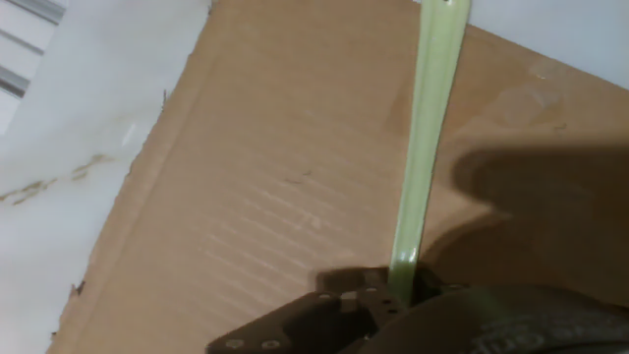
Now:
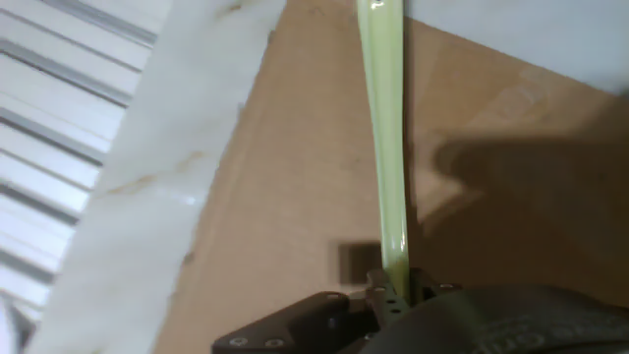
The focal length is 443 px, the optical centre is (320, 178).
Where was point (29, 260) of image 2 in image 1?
out of view
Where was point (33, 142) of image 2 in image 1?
out of view
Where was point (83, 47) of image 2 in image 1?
out of view
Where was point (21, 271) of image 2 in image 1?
out of view
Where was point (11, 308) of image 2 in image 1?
out of view
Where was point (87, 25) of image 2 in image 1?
out of view
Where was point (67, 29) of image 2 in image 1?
out of view
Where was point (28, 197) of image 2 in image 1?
out of view
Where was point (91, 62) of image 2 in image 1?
out of view
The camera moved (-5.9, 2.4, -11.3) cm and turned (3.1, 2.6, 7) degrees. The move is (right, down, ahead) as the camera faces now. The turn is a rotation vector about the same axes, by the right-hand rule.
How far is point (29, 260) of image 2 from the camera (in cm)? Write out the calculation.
Same point in image 1: out of view, so can't triangulate
Estimated depth ~ 34.7 cm
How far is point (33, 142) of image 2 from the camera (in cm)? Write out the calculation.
Same point in image 1: out of view, so can't triangulate
Estimated depth ~ 35.8 cm
